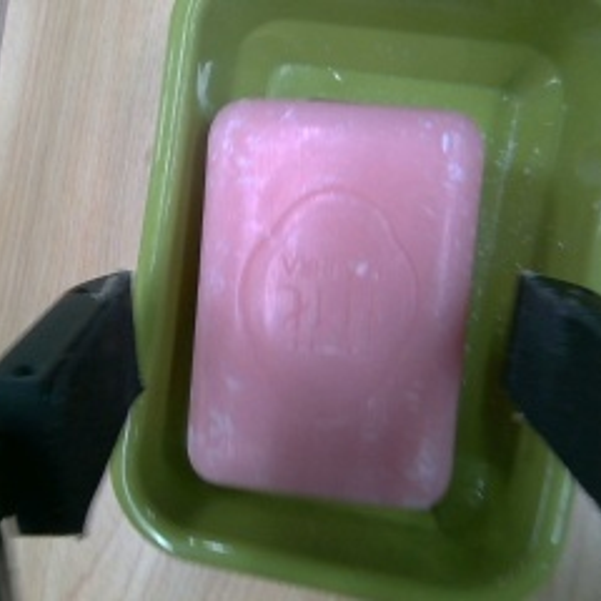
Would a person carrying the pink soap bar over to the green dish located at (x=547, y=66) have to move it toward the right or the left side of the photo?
right
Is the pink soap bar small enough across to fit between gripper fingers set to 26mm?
no
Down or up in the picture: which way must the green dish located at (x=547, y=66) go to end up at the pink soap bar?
down
